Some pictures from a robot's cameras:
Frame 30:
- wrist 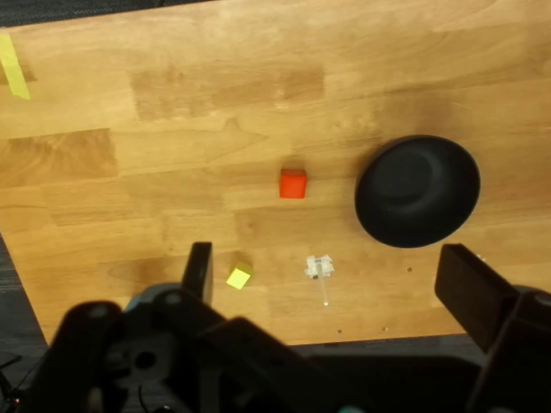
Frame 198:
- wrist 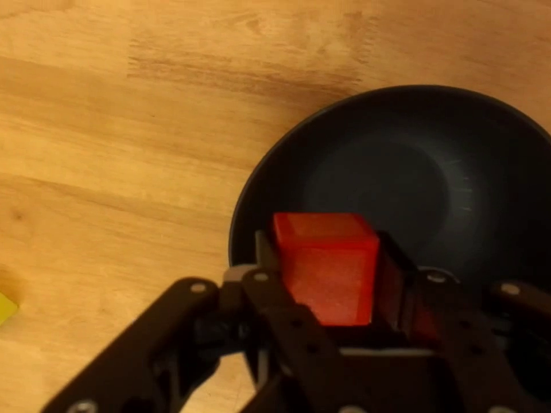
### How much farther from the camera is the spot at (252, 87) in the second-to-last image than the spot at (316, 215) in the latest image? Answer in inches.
16.5 in

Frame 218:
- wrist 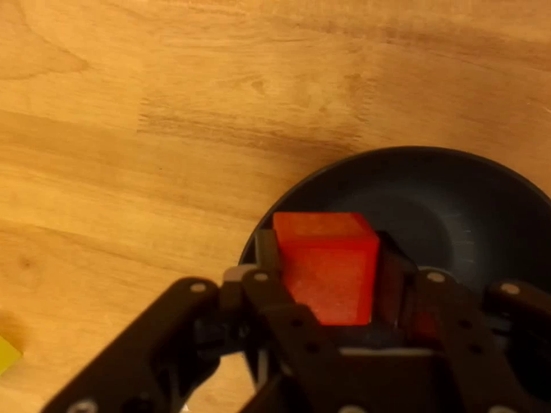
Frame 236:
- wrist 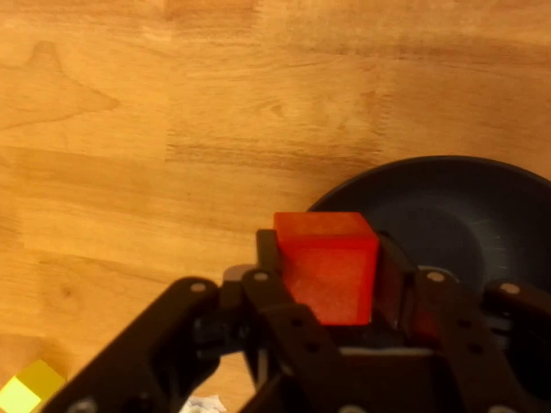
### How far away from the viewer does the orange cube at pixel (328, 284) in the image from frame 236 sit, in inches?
6.1 in

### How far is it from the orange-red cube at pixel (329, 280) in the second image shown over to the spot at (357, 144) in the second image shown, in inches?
4.8 in

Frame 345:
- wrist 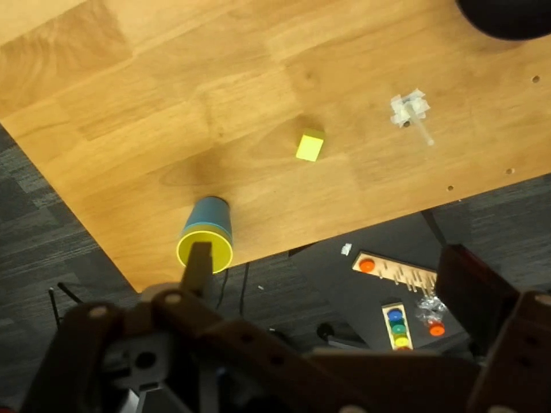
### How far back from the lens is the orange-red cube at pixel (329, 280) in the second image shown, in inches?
6.1 in

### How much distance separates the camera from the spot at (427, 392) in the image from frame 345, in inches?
3.4 in

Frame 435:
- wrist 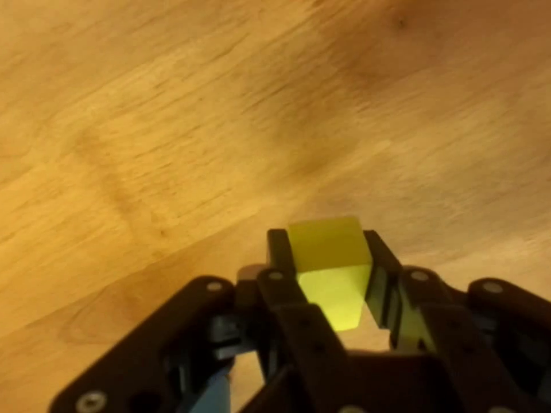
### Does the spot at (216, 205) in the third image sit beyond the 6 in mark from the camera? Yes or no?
yes

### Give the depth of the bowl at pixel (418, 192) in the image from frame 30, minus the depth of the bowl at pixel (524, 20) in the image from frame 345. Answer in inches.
7.5 in

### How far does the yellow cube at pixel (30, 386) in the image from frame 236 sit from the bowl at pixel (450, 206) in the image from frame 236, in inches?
13.0 in

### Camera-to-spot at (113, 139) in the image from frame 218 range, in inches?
10.4 in

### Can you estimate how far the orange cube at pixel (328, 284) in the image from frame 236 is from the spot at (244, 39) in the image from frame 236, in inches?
6.5 in

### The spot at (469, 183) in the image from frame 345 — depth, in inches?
25.3 in

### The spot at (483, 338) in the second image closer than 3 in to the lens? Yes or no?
no

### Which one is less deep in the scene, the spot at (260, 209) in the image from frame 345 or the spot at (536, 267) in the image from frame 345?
the spot at (260, 209) in the image from frame 345

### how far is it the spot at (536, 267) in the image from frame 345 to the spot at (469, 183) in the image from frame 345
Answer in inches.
52.9 in

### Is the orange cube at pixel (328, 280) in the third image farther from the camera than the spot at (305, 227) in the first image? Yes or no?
no

